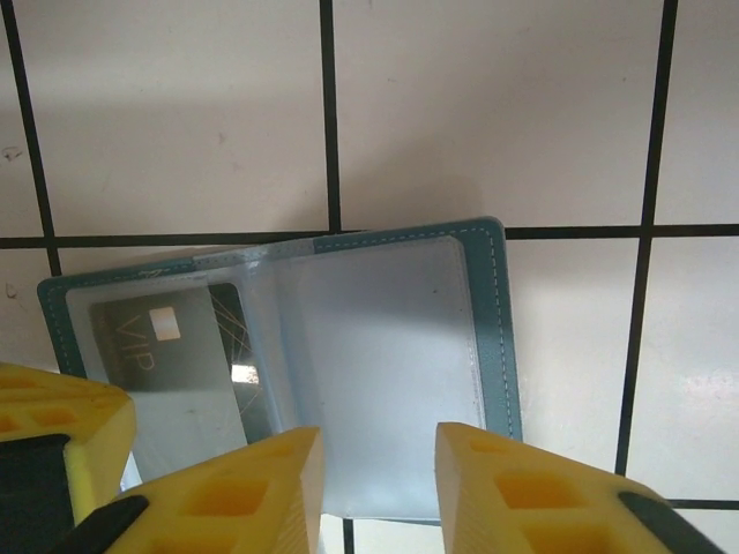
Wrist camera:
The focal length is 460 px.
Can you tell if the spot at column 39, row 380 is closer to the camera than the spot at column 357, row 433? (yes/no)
yes
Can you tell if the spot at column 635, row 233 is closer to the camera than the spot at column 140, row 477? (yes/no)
yes
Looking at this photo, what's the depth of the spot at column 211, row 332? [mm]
around 150 mm
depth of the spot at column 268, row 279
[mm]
around 151 mm
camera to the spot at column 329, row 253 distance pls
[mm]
around 150 mm
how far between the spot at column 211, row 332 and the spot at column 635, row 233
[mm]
around 141 mm
